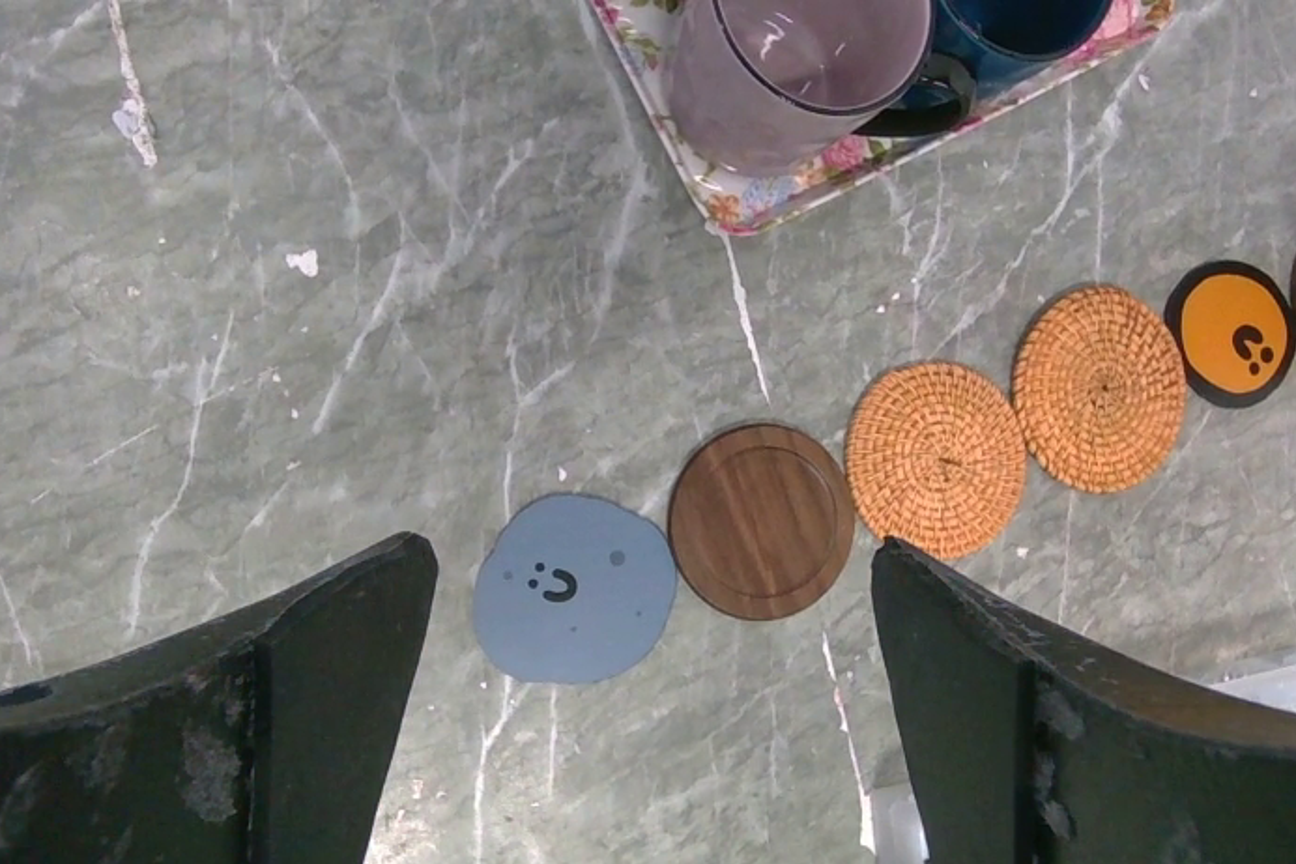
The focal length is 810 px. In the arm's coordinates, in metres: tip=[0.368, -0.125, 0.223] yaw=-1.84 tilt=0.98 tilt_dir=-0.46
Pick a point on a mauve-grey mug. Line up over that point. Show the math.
Mauve-grey mug: pixel (797, 66)
Spot straight below the gripper: (537, 522)
Offset right in the picture ≈ 0.104 m
Offset up in the picture ≈ 0.201 m
Picture right, in the arm's axes = (cos(yaw), sin(yaw)) = (cos(-1.84), sin(-1.84)) = (-0.266, -0.964)
Picture up, in the arm's axes = (-sin(yaw), cos(yaw)) = (0.964, -0.266)
Move = offset right × picture right + offset up × picture up = 0.104 × (-0.266, -0.964) + 0.201 × (0.964, -0.266) = (0.166, -0.154) m
New position = tip + move = (0.368, -0.125) + (0.166, -0.154) = (0.534, -0.279) m
Length of the move = √(0.166² + (-0.154)²) = 0.226 m
Lined up to begin with (within 0.02 m)? 0.226 ≥ 0.02, so no
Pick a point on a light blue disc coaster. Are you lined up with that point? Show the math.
Light blue disc coaster: pixel (573, 586)
Spot straight below the gripper: (537, 522)
Offset right in the picture ≈ 0.016 m
Offset up in the picture ≈ -0.028 m
Picture right, in the arm's axes = (cos(yaw), sin(yaw)) = (cos(-1.84), sin(-1.84)) = (-0.266, -0.964)
Picture up, in the arm's axes = (-sin(yaw), cos(yaw)) = (0.964, -0.266)
Move = offset right × picture right + offset up × picture up = 0.016 × (-0.266, -0.964) + (-0.028) × (0.964, -0.266) = (-0.031, -0.008) m
New position = tip + move = (0.368, -0.125) + (-0.031, -0.008) = (0.337, -0.133) m
Length of the move = √((-0.031)² + (-0.008)²) = 0.032 m
Lined up (within 0.02 m)? 0.032 ≥ 0.02, so no
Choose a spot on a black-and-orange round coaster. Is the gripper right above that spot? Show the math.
Black-and-orange round coaster: pixel (1235, 333)
Spot straight below the gripper: (537, 522)
Offset right in the picture ≈ 0.383 m
Offset up in the picture ≈ 0.108 m
Picture right, in the arm's axes = (cos(yaw), sin(yaw)) = (cos(-1.84), sin(-1.84)) = (-0.266, -0.964)
Picture up, in the arm's axes = (-sin(yaw), cos(yaw)) = (0.964, -0.266)
Move = offset right × picture right + offset up × picture up = 0.383 × (-0.266, -0.964) + 0.108 × (0.964, -0.266) = (0.002, -0.398) m
New position = tip + move = (0.368, -0.125) + (0.002, -0.398) = (0.370, -0.523) m
Length of the move = √(0.002² + (-0.398)²) = 0.398 m
Lined up (within 0.02 m)? 0.398 ≥ 0.02, so no
